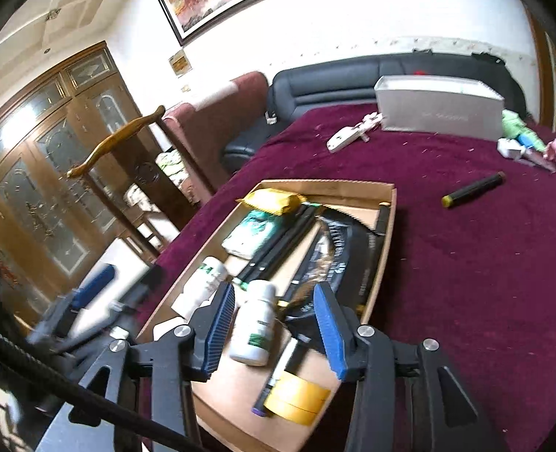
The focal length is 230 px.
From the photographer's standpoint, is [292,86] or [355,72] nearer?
[355,72]

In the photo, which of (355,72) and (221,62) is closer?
(355,72)

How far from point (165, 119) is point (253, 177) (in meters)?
0.997

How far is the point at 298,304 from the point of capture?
164 mm

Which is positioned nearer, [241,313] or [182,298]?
[241,313]

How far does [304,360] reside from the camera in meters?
0.165

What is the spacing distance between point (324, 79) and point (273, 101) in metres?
0.408

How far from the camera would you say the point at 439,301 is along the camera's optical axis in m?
0.156

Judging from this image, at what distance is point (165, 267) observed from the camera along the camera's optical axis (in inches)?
12.46

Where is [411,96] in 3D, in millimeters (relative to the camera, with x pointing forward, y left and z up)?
(322, -254, 246)

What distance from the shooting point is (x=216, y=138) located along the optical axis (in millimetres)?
1293

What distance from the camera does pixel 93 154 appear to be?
499 mm

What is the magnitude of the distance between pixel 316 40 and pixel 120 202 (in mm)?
2693

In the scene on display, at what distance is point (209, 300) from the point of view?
23.2cm

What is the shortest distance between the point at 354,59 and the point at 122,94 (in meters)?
2.759

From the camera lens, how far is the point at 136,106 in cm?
227.1

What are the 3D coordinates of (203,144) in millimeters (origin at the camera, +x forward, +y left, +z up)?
(1222, 438, 481)

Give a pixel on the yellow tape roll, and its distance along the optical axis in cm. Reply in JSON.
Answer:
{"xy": [297, 396], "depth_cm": 11.6}
